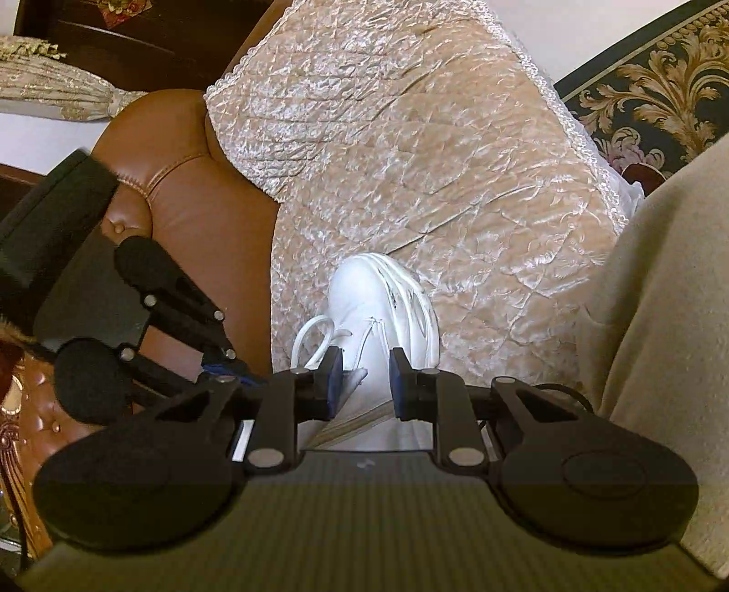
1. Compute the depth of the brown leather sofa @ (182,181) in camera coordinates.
63.1 centimetres
